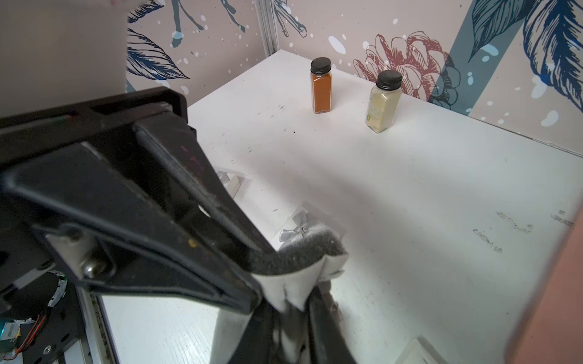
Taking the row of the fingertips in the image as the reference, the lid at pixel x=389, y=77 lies above it.
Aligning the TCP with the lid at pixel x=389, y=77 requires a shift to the right.
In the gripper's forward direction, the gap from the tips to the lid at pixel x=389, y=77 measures 0.346 m.
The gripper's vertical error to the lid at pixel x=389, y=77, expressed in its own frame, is 0.077 m up.
